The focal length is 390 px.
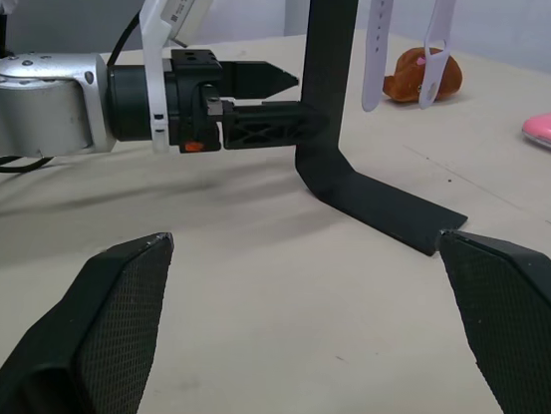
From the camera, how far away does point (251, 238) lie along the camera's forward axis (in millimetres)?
250

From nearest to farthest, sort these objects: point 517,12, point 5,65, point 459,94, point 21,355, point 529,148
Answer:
1. point 21,355
2. point 5,65
3. point 529,148
4. point 459,94
5. point 517,12

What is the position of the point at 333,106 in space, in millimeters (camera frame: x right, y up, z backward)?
(41, 71, -280)

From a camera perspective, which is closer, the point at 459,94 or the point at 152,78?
the point at 152,78

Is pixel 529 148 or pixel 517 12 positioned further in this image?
pixel 517 12

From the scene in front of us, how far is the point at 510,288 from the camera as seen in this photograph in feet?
0.244

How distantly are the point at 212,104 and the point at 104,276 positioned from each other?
0.179 metres

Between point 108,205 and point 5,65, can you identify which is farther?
point 108,205

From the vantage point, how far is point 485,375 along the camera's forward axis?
3.30 inches

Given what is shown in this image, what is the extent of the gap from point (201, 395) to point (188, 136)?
0.493 ft

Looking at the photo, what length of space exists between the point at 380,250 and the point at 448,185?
10.9 centimetres

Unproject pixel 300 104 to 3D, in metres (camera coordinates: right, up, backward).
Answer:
(0.017, 0.069, -0.264)

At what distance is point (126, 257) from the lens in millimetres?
75

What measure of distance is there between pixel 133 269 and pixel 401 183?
0.271m

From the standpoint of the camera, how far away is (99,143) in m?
0.237

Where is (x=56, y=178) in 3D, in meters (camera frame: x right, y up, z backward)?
(-0.176, 0.023, -0.310)

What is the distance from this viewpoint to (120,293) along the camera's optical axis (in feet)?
0.225

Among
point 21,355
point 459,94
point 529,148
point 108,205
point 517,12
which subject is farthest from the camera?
point 517,12

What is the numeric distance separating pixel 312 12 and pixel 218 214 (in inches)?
5.55

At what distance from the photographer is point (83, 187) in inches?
11.75

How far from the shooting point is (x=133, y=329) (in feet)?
0.243

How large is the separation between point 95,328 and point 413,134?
0.386 meters

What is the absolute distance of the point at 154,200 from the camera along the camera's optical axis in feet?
0.932
